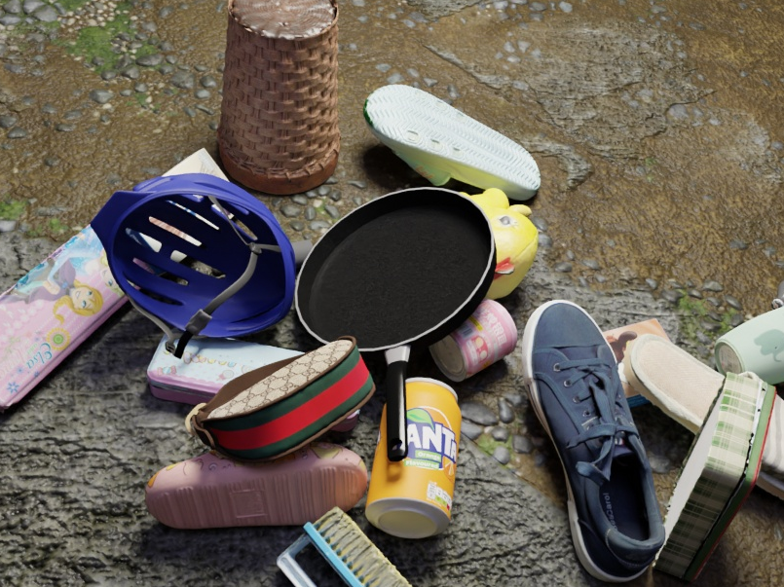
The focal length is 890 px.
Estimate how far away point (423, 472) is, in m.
0.822
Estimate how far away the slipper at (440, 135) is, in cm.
113.9
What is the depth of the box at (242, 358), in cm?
90.9
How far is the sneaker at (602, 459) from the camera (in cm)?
86.9
